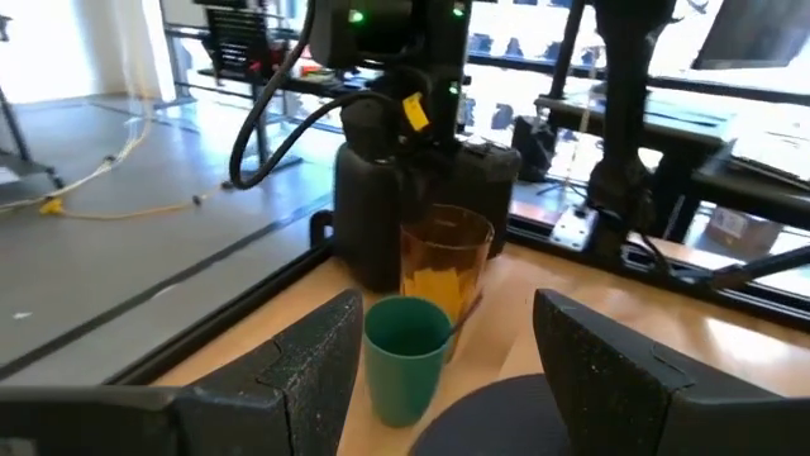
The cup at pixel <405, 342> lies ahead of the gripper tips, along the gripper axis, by 24 cm.
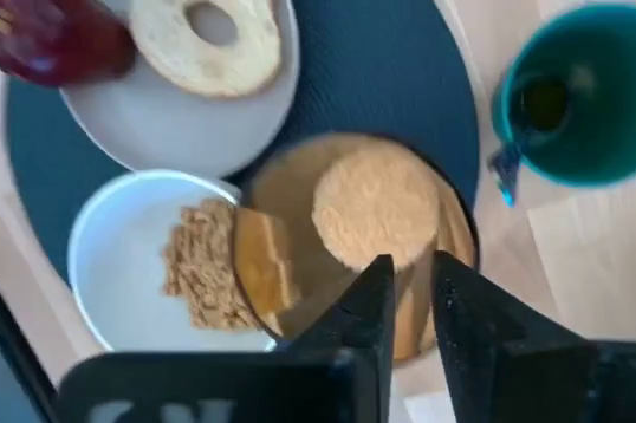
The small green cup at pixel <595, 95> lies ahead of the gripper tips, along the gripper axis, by 14 cm.
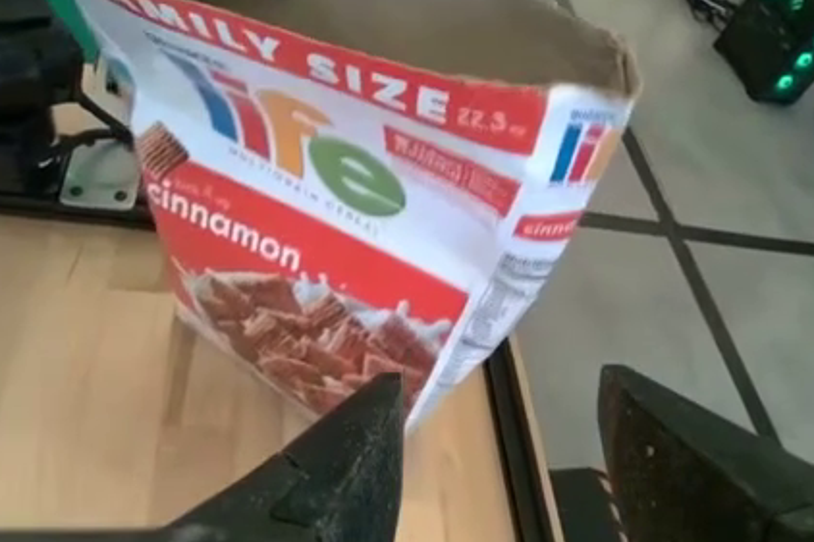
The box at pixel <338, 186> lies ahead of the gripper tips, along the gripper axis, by 18 cm.
